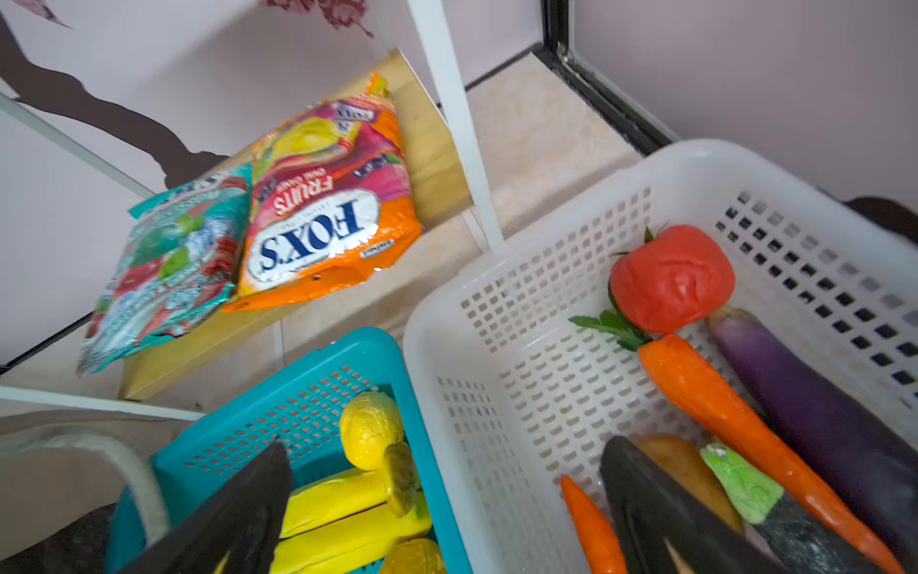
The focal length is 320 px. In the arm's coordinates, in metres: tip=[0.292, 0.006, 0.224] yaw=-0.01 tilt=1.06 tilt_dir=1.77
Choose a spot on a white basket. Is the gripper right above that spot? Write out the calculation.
White basket: at (527, 387)
Spot straight below the gripper: (528, 472)
Offset right in the picture ~ 0.006 m
Offset up in the picture ~ 0.061 m
Picture right, in the arm's axes = (cos(yaw), sin(yaw)) = (cos(-0.01), sin(-0.01)) = (1.000, -0.010)
Picture up, in the arm's axes = (-sin(yaw), cos(yaw)) = (0.010, 1.000)
Move = offset right * picture right + offset up * picture up = 0.006 * (1.000, -0.010) + 0.061 * (0.010, 1.000) = (0.007, 0.061) m
Goal = tip + move = (0.292, 0.006) + (0.007, 0.061) = (0.299, 0.067) m
Distance to move = sqrt(0.007**2 + 0.061**2) = 0.061 m
Lined up (within 0.02 m)? 0.061 >= 0.02, so no
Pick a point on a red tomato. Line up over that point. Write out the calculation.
Red tomato: at (674, 280)
Spot straight below the gripper: (528, 472)
Offset right in the picture ~ 0.119 m
Offset up in the picture ~ 0.099 m
Picture right, in the arm's axes = (cos(yaw), sin(yaw)) = (cos(-0.01), sin(-0.01)) = (1.000, -0.010)
Picture up, in the arm's axes = (-sin(yaw), cos(yaw)) = (0.010, 1.000)
Move = offset right * picture right + offset up * picture up = 0.119 * (1.000, -0.010) + 0.099 * (0.010, 1.000) = (0.120, 0.098) m
Goal = tip + move = (0.292, 0.006) + (0.120, 0.098) = (0.412, 0.104) m
Distance to move = sqrt(0.120**2 + 0.098**2) = 0.155 m
Lined up before the move (within 0.02 m)? 0.155 >= 0.02, so no
